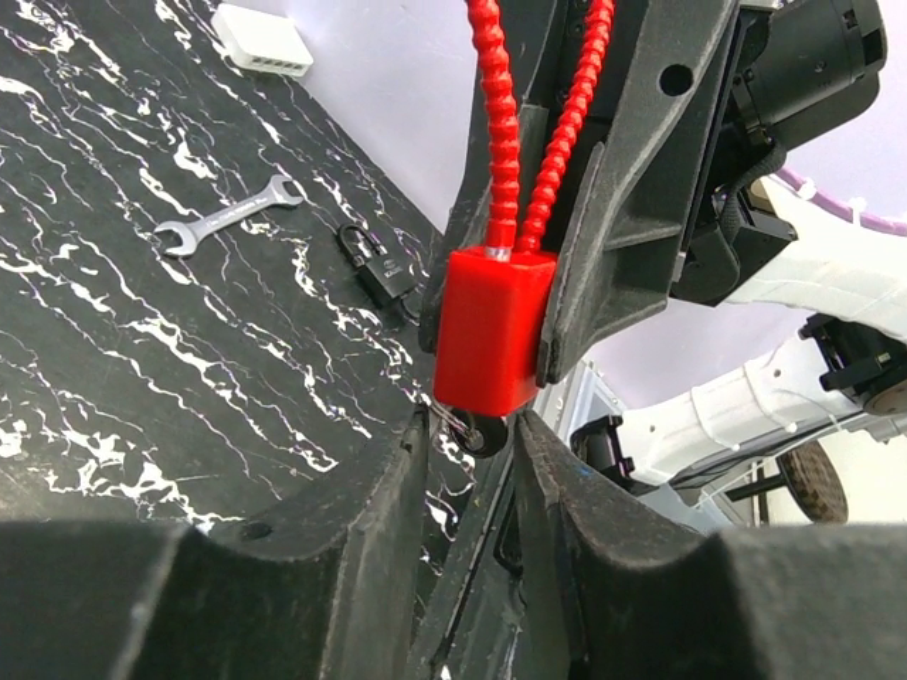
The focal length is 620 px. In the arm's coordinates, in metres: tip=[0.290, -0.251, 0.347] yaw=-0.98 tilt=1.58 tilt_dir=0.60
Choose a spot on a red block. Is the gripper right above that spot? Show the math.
Red block: at (495, 293)
Where the gripper would land: (467, 418)
Error right in the picture ≈ -0.026 m (as if seen from straight overhead; perspective puts the point's pixel right of the landing spot)
Error up in the picture ≈ -0.001 m
Picture right, in the arm's axes = (cos(yaw), sin(yaw)) = (cos(-0.98), sin(-0.98)) = (0.557, -0.830)
Picture up, in the arm's axes = (-sin(yaw), cos(yaw)) = (0.830, 0.557)
Move = error right × picture right + error up × picture up = -0.026 × (0.557, -0.830) + (-0.001) × (0.830, 0.557) = (-0.015, 0.021) m
New position = tip + move = (0.290, -0.251) + (-0.015, 0.021) = (0.275, -0.230) m
Length of the move = √((-0.015)² + 0.021²) = 0.026 m
Lined up (within 0.02 m)? 0.026 ≥ 0.02, so no
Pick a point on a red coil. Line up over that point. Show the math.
Red coil: at (587, 74)
Where the gripper would land: (467, 418)
Error right in the picture ≈ -0.022 m (as if seen from straight overhead; perspective puts the point's pixel right of the landing spot)
Error up in the picture ≈ 0.051 m
Picture right, in the arm's axes = (cos(yaw), sin(yaw)) = (cos(-0.98), sin(-0.98)) = (0.557, -0.830)
Picture up, in the arm's axes = (-sin(yaw), cos(yaw)) = (0.830, 0.557)
Move = error right × picture right + error up × picture up = -0.022 × (0.557, -0.830) + 0.051 × (0.830, 0.557) = (0.030, 0.047) m
New position = tip + move = (0.290, -0.251) + (0.030, 0.047) = (0.320, -0.204) m
Length of the move = √(0.030² + 0.047²) = 0.056 m
Lined up already (within 0.02 m)? 0.056 ≥ 0.02, so no
